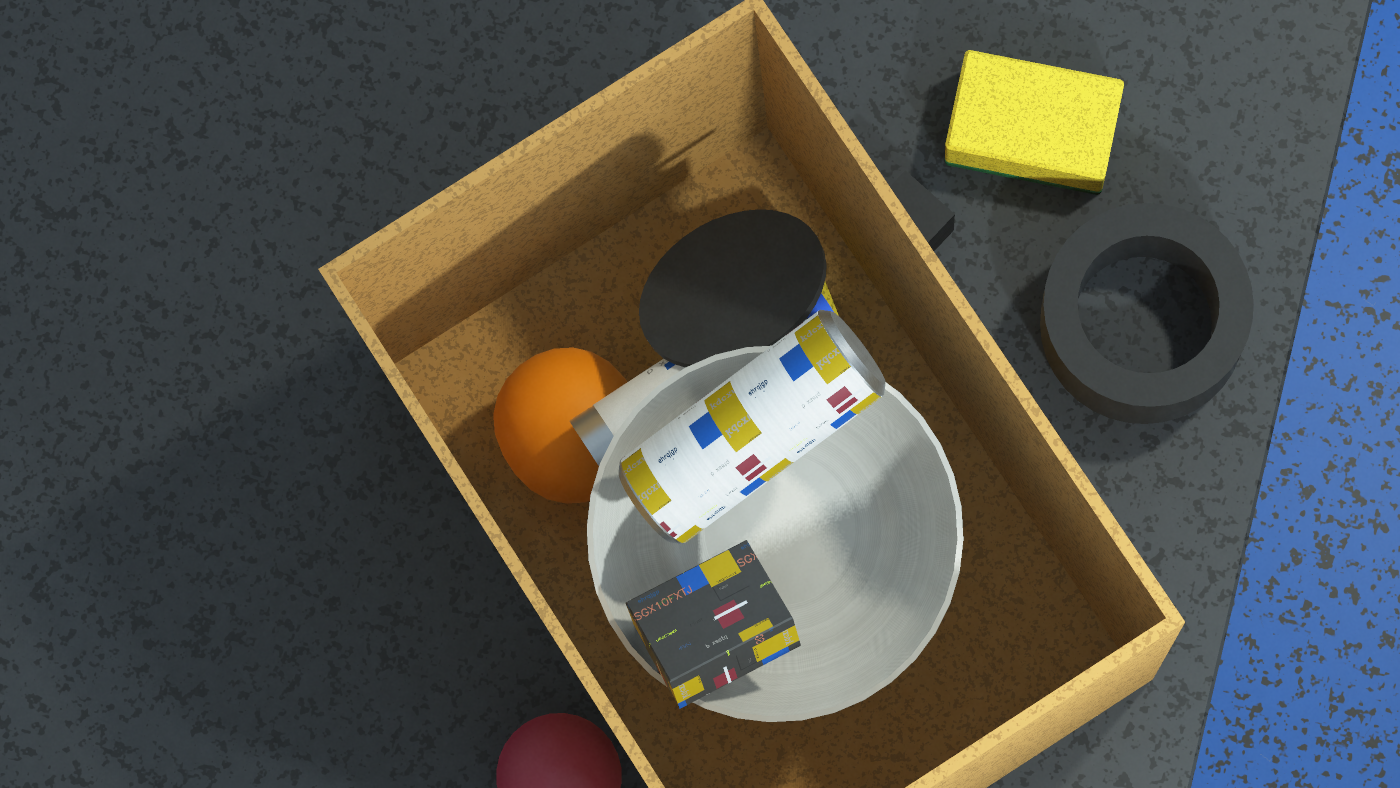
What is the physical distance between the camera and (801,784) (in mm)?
1968

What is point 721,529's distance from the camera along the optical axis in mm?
1903

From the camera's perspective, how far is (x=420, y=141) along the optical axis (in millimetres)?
2055

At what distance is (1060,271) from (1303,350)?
92.7 cm

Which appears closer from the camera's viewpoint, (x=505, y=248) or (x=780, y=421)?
(x=780, y=421)

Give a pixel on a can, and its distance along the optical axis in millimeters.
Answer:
[751, 427], 1797 millimeters

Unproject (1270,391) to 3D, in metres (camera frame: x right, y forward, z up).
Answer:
(0.313, 2.002, 0.001)

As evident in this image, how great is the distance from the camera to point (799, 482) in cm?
190.0

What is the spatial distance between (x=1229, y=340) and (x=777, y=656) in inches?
12.47

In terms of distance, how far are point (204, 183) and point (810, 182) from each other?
1.124 feet

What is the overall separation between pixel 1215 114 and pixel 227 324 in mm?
563

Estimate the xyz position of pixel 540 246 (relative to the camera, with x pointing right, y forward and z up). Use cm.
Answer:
(-8.7, 198.8, 8.0)

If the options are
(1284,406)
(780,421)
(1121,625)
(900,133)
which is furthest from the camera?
(1284,406)

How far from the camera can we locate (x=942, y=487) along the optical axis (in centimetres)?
185.0

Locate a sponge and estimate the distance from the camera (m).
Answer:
(1033, 122), 2.002 m

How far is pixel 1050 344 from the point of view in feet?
6.47

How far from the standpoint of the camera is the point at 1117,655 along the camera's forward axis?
175.7 centimetres

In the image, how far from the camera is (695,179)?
2040 millimetres

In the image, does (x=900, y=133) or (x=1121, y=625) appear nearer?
(x=1121, y=625)
